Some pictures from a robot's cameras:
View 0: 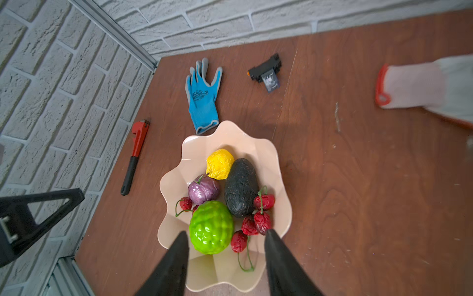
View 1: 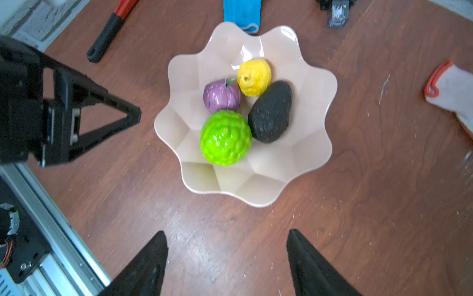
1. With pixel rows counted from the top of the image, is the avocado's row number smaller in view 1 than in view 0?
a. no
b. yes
b
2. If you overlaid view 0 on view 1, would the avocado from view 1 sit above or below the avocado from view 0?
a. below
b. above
b
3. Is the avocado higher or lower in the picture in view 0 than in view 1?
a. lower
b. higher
a
